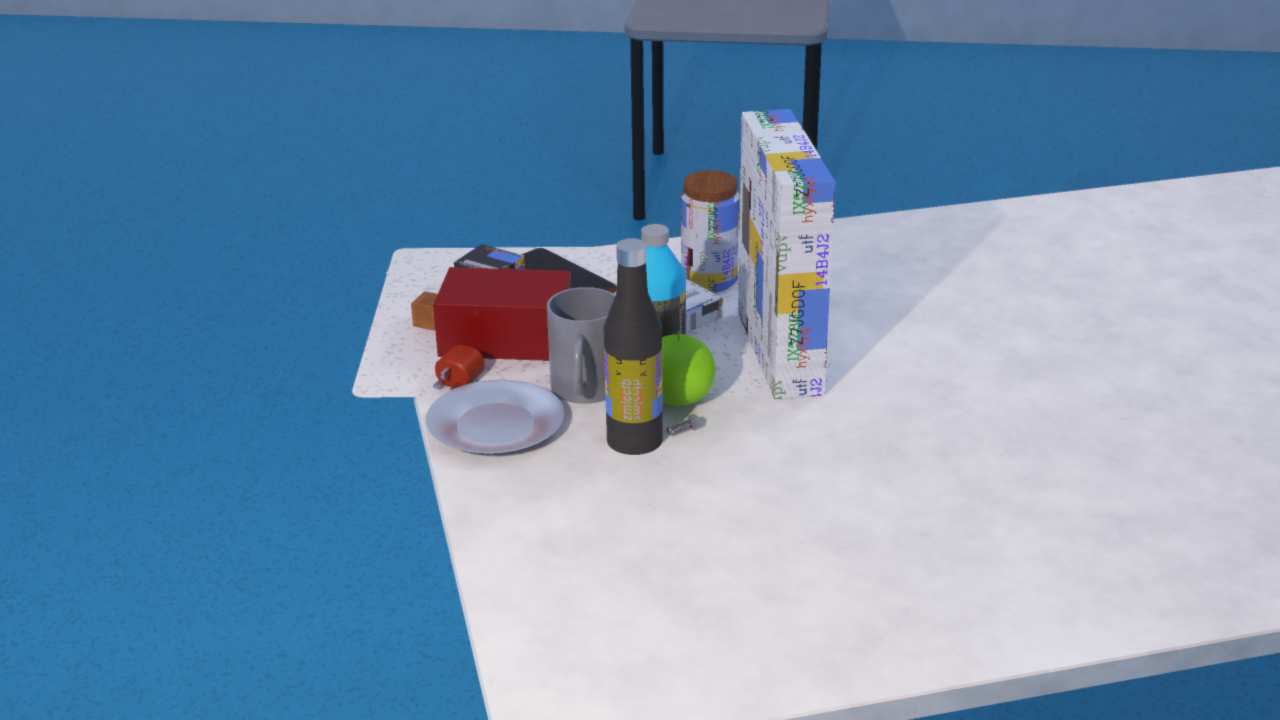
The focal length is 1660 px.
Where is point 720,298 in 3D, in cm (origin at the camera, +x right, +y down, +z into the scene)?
(9.6, -7.4, 199.1)

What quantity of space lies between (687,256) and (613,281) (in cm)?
10.6

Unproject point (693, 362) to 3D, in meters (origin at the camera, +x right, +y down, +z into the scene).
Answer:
(0.058, 0.003, 1.790)

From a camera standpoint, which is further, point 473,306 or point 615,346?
point 473,306

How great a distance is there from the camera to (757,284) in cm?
187.9

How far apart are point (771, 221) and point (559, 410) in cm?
30.6

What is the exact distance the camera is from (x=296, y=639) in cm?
254.6

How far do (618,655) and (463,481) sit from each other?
1.048 ft

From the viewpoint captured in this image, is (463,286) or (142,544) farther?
(142,544)

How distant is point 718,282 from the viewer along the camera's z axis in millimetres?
2050

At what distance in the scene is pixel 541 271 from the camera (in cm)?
196.4

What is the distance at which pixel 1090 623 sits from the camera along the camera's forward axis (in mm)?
1503

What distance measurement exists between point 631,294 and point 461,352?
0.28 meters

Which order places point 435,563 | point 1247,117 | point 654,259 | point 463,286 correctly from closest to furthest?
point 654,259
point 463,286
point 435,563
point 1247,117

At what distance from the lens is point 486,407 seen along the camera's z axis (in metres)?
1.83

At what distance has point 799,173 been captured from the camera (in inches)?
68.25

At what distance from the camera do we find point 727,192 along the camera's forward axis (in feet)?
6.55

